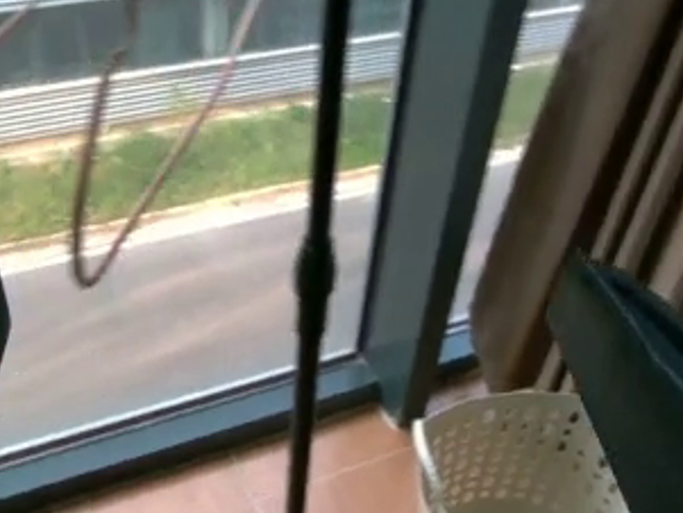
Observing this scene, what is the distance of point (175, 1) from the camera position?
1.133 m

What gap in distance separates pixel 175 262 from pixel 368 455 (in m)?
0.545

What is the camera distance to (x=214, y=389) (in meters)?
1.565

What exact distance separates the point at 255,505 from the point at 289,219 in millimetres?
563

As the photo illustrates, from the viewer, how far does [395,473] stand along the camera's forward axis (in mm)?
1454

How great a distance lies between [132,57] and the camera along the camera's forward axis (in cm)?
114.7

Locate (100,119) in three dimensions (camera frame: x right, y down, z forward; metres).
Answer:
(-0.393, -0.225, 1.180)

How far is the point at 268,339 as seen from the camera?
5.265 ft

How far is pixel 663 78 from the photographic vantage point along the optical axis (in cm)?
117.4

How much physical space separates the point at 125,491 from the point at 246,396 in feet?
1.076

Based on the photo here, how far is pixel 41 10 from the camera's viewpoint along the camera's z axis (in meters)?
1.029

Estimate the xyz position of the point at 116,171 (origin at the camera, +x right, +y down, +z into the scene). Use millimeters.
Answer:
(-386, -147, 1239)

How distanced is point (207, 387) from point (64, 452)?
334mm

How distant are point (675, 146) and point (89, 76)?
893 mm

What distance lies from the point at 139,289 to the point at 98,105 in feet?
1.248

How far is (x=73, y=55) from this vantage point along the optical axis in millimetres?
1091

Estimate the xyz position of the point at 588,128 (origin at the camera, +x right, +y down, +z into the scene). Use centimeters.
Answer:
(38.2, -20.0, 125.5)

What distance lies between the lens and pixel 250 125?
134.9 centimetres
